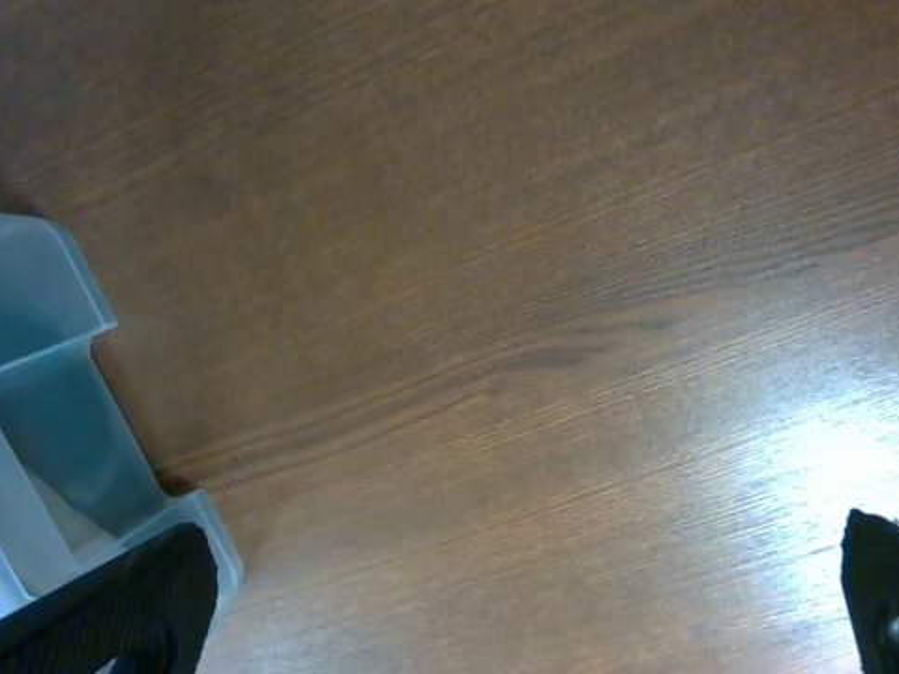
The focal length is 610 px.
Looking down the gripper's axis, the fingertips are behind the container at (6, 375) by 168 mm.
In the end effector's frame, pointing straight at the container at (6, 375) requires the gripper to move down.
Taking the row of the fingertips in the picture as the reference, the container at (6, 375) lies above it.
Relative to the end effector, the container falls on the left.
